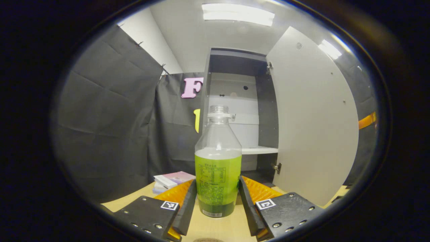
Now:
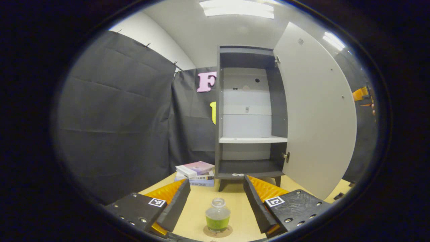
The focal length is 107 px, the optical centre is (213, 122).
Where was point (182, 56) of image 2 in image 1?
[170, 59]
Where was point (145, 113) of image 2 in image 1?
[125, 115]
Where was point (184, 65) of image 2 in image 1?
[171, 68]
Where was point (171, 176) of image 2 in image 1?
[149, 187]
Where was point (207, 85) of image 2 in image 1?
[192, 91]
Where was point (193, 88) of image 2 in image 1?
[177, 94]
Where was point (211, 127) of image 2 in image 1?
[193, 136]
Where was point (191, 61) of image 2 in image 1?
[180, 65]
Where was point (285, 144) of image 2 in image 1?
[276, 154]
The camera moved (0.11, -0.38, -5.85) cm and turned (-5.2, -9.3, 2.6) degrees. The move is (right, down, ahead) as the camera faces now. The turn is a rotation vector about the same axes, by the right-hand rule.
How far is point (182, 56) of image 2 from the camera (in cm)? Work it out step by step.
Match in image 1: (170, 59)
Lens distortion: too large to triangulate
Estimated depth ≈ 190.1 cm
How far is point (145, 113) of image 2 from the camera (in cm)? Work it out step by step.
Match in image 1: (125, 115)
Lens distortion: too large to triangulate
Estimated depth ≈ 83.8 cm
